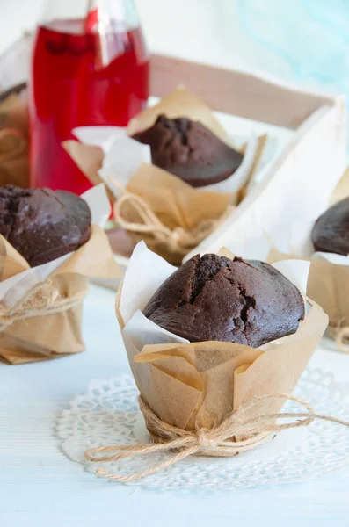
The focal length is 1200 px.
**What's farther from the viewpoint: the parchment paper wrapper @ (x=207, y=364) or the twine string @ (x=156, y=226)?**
The twine string.

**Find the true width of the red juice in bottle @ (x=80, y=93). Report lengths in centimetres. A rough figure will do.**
About 7 centimetres.

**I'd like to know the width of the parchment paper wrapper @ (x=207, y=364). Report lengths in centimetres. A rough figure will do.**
About 8 centimetres.

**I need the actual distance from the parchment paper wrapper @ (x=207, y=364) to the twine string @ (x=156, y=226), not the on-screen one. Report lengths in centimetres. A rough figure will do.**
About 21 centimetres.

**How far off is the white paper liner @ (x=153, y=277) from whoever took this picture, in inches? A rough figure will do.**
About 22 inches.

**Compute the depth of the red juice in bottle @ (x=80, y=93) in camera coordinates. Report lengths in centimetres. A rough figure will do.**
About 77 centimetres.

